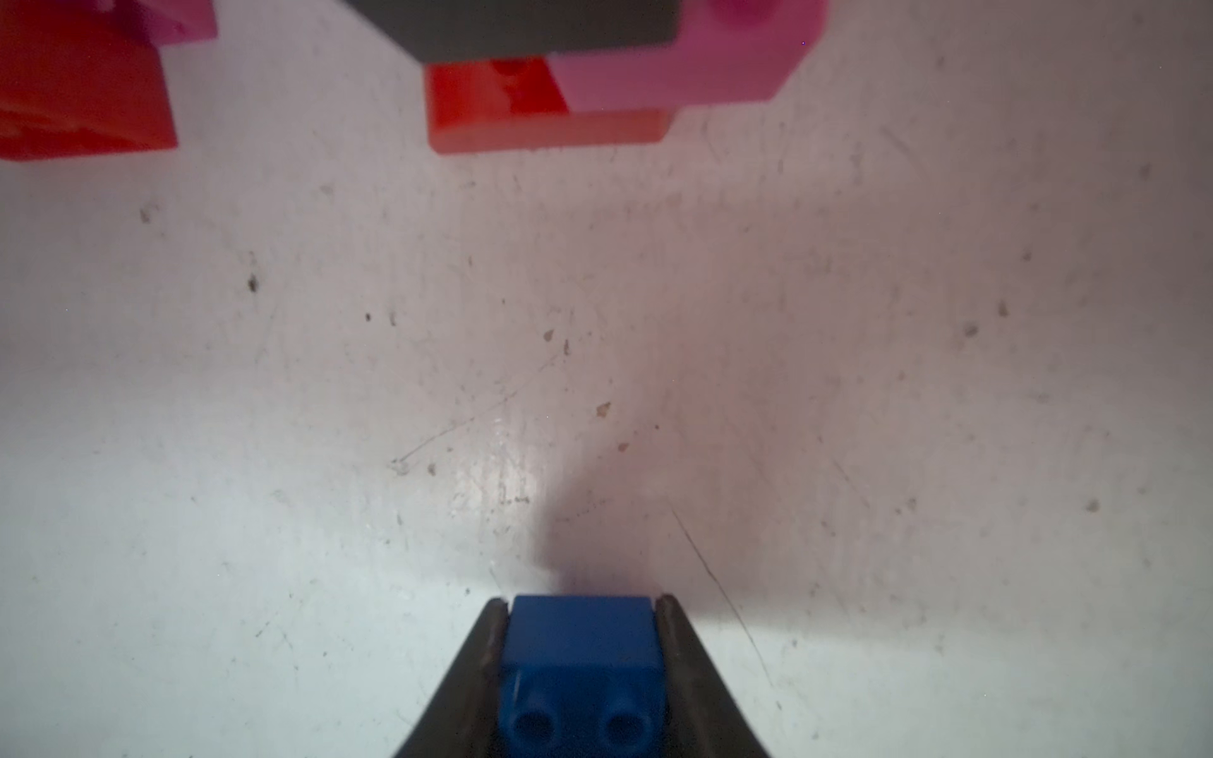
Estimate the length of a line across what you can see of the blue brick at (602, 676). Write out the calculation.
Real size ≈ 2.9 cm
Opposite edges: (501, 676), (663, 676)
Size in pixels = 663 - 501 = 162 px
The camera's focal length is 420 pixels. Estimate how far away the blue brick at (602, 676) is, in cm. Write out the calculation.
Distance = focal length · real size / size in pixels = 420 · 2.9 / 162 = 7.5 cm
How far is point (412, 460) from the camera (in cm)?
11.2
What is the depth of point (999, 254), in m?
0.084
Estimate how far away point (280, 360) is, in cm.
11.0
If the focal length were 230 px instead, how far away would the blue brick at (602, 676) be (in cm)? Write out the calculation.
Distance = focal length · real size / size in pixels = 230 · 2.9 / 162 = 4.1 cm
